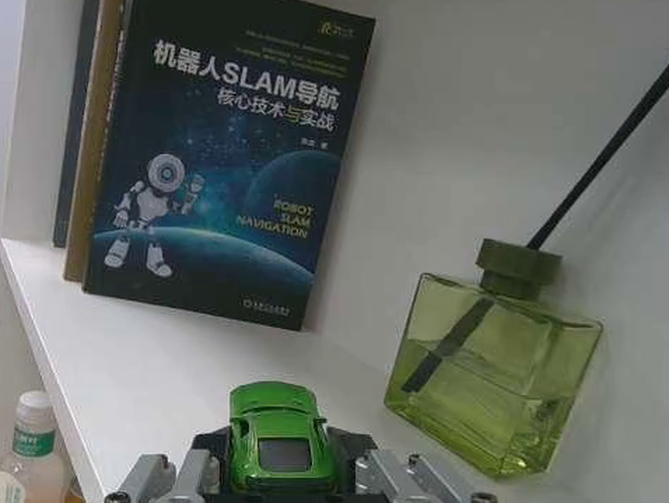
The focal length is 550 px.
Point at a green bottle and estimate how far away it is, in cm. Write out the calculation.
Pixel: (491, 364)
Edge pixels: (454, 451), (532, 250)
Size in pixels = sqrt((532 - 454)^2 + (451 - 250)^2) = 216 px
Real size ≈ 11.4 cm
Depth = focal length * real size / size in pixels = 550 * 11.4 / 216 = 29.0 cm
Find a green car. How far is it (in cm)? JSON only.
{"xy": [280, 443], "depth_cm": 19.1}
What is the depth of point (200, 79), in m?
0.424
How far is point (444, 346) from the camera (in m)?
0.315
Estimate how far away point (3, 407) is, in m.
0.642
